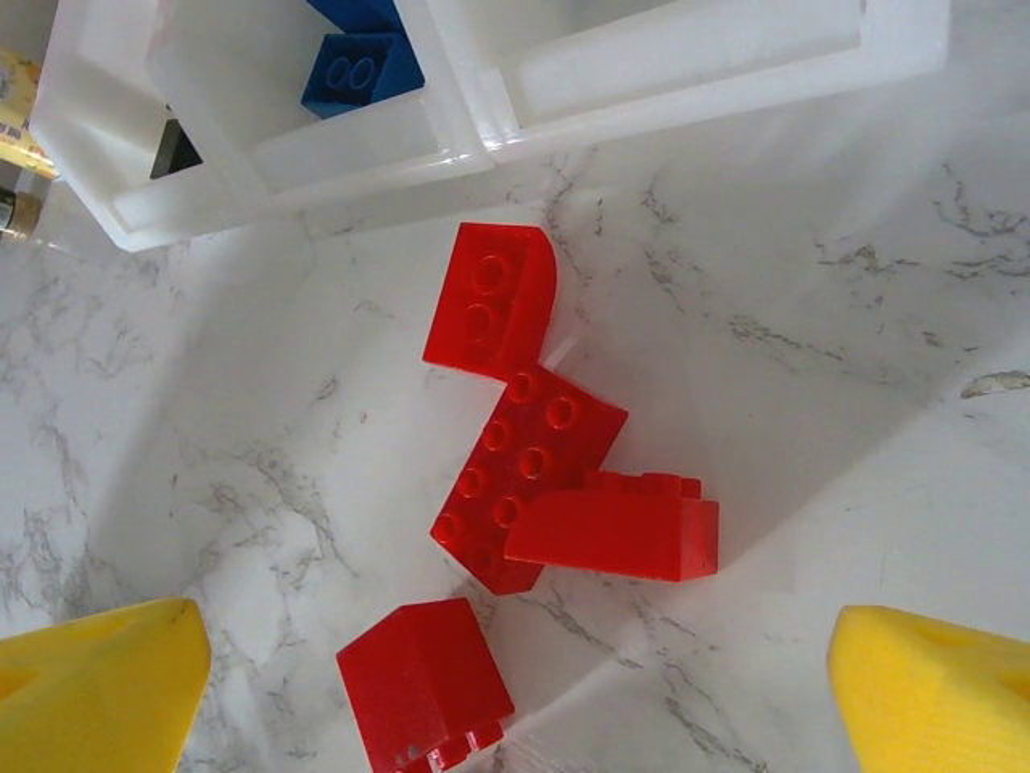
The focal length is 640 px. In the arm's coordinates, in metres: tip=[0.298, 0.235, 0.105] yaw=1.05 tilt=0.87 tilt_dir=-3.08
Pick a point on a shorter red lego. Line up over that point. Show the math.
Shorter red lego: pixel (649, 527)
Going straight down, the gripper lands at: (709, 605)
Offset right in the picture ≈ -0.003 m
Offset up in the picture ≈ 0.019 m
Picture right, in the arm's axes = (cos(yaw), sin(yaw)) = (cos(1.05), sin(1.05)) = (0.498, 0.867)
Picture up, in the arm's axes = (-sin(yaw), cos(yaw)) = (-0.867, 0.498)
Move = offset right × picture right + offset up × picture up = -0.003 × (0.498, 0.867) + 0.019 × (-0.867, 0.498) = (-0.018, 0.007) m
New position = tip + move = (0.298, 0.235) + (-0.018, 0.007) = (0.280, 0.242) m
Length of the move = √((-0.018)² + 0.007²) = 0.019 m
Lined up before moving (within 0.02 m)? 0.019 < 0.02, so yes
